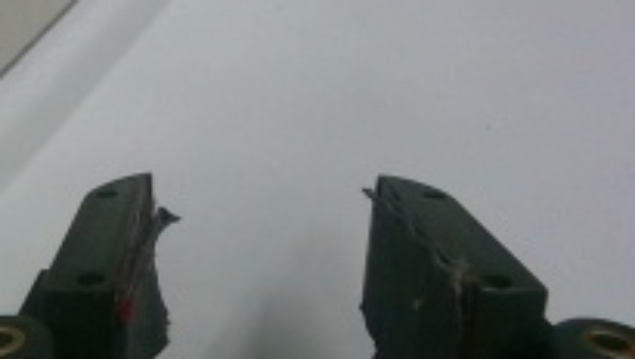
Query: Please tell me whether the point at 314,289 or the point at 20,47 is farther from the camera.
Result: the point at 20,47
Query: From the camera, how far is the point at 240,82?
Result: 166 mm
Query: Given the point at 196,23 and the point at 283,249, return the one closer to the camera.
Result: the point at 283,249
Query: Please verify whether the lens is less than 300 mm from the point at 224,140.
Result: yes
Query: What is the distance between the camera and the point at 103,140?
Result: 150 mm
